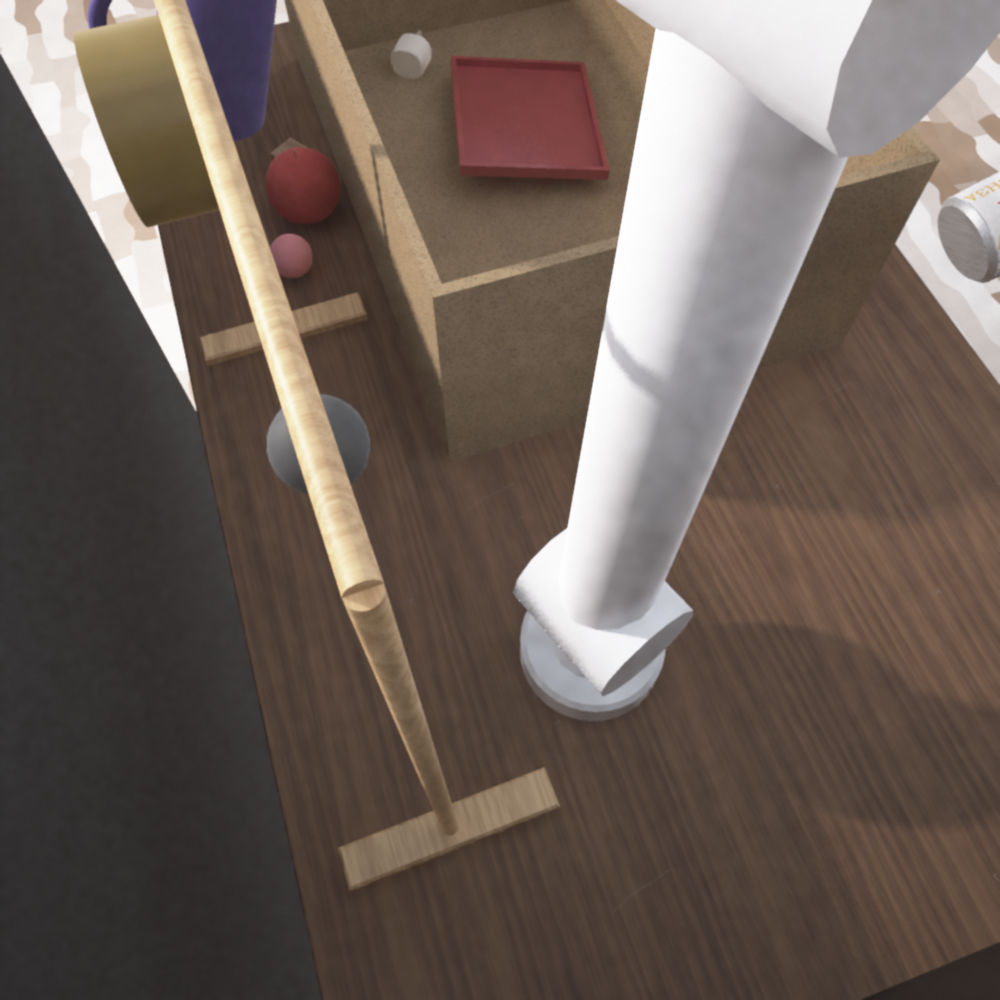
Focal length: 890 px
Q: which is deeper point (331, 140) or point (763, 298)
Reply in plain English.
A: Farther: point (331, 140)
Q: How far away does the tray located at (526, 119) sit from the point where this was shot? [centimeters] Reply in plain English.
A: Approximately 98 cm.
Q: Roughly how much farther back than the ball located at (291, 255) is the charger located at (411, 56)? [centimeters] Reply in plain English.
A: Just about 15 cm.
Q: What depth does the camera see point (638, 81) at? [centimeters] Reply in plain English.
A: Maybe 104 cm.
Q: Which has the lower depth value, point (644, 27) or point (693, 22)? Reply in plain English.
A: Point (693, 22) is in front.
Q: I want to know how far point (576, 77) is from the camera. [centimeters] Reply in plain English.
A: Looks like 104 cm.
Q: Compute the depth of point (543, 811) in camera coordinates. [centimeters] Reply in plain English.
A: 65 cm.
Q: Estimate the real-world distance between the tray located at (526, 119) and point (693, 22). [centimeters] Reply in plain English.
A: They're about 82 cm apart.
